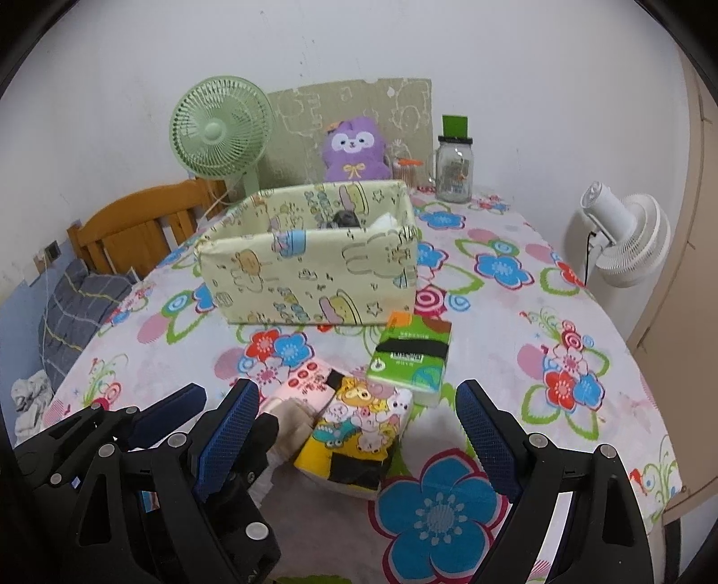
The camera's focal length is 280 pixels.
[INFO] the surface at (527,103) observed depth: 45cm
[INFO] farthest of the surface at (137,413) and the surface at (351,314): The surface at (351,314)
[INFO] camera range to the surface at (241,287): 24cm
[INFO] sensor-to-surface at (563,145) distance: 49cm
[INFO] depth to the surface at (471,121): 51cm
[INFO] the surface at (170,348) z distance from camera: 26cm
